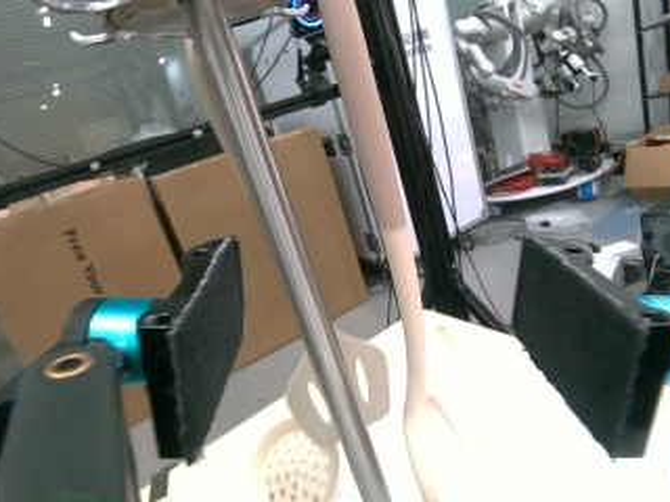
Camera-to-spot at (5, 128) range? 7.3 feet
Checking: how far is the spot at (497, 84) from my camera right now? 8.6 feet
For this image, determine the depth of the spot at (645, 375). 0.2 feet
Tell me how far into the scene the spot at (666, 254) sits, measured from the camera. 4.7 feet
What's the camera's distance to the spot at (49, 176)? 3.3 feet
